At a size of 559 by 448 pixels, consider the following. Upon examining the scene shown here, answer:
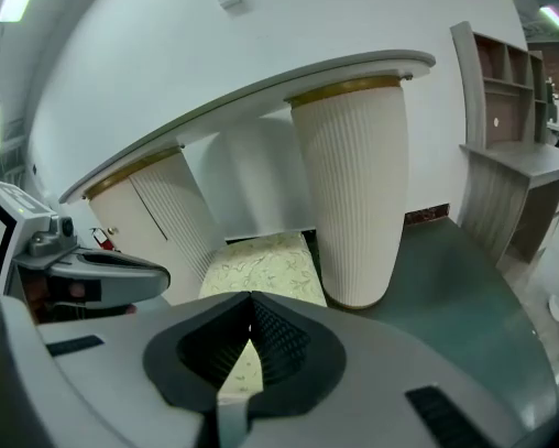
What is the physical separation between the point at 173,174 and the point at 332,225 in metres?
0.489

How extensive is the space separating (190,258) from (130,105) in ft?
3.104

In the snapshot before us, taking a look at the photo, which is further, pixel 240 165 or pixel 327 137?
pixel 240 165

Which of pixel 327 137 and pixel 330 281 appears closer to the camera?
pixel 327 137

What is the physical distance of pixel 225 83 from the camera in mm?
550

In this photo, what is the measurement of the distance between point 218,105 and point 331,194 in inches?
11.99

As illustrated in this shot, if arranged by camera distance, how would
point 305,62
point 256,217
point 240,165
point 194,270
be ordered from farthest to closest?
point 256,217 → point 240,165 → point 194,270 → point 305,62

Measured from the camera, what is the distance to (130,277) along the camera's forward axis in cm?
10.7

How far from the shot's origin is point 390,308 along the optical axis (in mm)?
565

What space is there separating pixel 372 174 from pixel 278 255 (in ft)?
0.856

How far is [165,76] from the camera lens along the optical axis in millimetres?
509

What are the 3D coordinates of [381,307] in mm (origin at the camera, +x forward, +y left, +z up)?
(581, -399, -323)

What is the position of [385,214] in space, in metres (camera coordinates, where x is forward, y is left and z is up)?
(0.373, -0.254, 0.020)

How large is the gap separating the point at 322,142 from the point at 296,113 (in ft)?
0.298

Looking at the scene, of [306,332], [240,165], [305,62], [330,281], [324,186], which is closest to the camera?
[306,332]

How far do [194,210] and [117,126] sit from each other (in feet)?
2.968

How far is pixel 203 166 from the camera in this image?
2.579ft

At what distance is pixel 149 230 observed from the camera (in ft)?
1.319

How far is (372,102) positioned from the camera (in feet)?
0.789

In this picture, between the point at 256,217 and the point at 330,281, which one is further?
the point at 256,217

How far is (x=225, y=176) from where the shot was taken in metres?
0.811

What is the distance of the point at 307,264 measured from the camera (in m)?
0.334

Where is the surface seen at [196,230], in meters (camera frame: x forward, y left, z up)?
(0.522, 0.281, -0.025)
